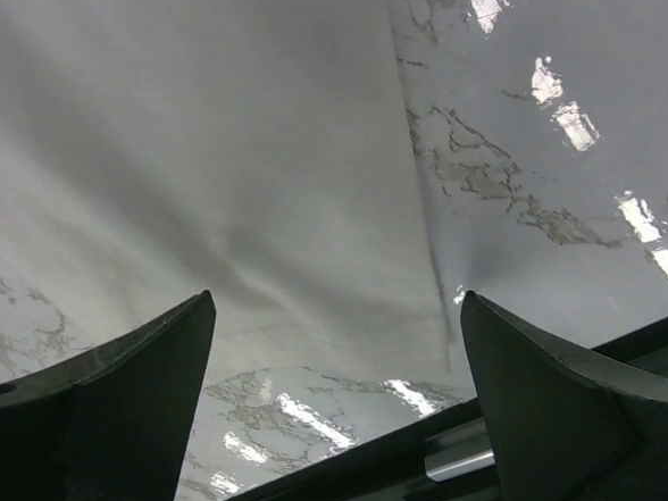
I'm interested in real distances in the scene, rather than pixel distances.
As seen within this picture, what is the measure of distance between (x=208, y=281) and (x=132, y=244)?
0.03 metres

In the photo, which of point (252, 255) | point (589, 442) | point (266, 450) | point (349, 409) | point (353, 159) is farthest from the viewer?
point (266, 450)

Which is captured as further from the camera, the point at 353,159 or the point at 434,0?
the point at 353,159

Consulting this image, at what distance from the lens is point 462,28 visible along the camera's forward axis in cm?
11.0

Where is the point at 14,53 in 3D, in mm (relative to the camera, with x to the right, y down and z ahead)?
(-94, -57, 129)

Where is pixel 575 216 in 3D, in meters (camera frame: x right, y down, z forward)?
(0.075, -0.011, 0.136)

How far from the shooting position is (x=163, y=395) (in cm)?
10.8

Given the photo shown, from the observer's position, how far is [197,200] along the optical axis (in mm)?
151

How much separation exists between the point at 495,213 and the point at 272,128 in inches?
2.92

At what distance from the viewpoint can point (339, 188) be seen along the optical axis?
0.463ft

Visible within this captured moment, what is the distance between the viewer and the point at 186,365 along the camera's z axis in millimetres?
123

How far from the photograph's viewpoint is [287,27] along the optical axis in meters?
0.12

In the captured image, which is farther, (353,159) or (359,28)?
(353,159)

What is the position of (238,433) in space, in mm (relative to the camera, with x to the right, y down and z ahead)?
(-51, 97, 236)

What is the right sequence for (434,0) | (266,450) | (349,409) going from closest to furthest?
(434,0)
(349,409)
(266,450)

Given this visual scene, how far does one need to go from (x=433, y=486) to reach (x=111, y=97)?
23.6cm

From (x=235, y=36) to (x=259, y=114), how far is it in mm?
22

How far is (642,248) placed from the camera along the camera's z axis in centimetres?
14.0

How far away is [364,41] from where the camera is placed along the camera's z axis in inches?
4.51

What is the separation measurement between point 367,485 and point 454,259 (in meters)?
0.17

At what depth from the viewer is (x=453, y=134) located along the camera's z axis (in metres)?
0.13

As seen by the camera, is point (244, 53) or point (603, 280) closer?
point (244, 53)

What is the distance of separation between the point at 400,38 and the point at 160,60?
0.220ft
